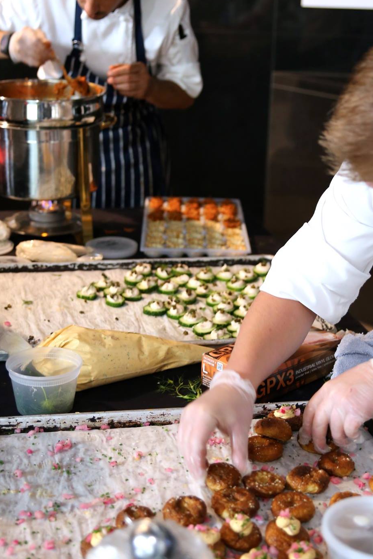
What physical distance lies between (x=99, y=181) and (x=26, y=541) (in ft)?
6.82

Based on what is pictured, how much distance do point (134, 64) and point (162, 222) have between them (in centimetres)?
62

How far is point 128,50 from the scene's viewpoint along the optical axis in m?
3.21

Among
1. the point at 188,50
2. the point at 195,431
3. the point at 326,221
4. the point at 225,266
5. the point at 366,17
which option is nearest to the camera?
the point at 195,431

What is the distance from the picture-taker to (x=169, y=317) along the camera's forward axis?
208 centimetres

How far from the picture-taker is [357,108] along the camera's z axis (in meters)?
1.18

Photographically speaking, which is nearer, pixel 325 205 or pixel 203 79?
pixel 325 205

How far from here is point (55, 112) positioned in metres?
2.50

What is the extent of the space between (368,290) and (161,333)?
2.81 metres

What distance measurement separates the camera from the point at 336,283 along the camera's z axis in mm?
1695

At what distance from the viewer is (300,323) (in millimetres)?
1678

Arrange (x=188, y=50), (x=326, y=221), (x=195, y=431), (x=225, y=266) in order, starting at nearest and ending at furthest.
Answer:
(x=195, y=431) < (x=326, y=221) < (x=225, y=266) < (x=188, y=50)

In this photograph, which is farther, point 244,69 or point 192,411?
point 244,69

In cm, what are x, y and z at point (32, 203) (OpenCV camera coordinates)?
(-55, -27, 283)

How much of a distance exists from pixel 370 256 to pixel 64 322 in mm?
800

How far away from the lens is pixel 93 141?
2.62 metres

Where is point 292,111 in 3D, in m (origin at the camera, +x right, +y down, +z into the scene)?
(0.63, -1.00, 4.64)

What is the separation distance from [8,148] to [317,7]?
2.55m

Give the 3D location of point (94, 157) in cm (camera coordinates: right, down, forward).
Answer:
(-31, -41, 265)

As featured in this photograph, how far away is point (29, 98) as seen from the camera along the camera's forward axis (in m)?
2.77

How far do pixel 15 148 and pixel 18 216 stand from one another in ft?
1.33

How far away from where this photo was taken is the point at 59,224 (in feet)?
9.04

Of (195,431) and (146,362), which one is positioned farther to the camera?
(146,362)
